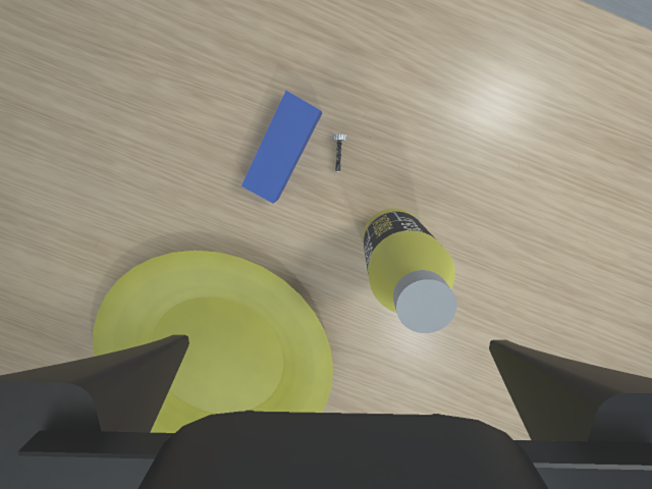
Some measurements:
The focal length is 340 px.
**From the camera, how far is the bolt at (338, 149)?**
Approximately 27.1 cm

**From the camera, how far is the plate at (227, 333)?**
Approximately 33.1 cm

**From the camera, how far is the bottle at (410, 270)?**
Approximately 18.2 cm

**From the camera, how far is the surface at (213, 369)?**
Approximately 34.4 cm

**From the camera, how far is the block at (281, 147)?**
Approximately 25.9 cm

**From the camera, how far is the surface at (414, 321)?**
Approximately 17.2 cm

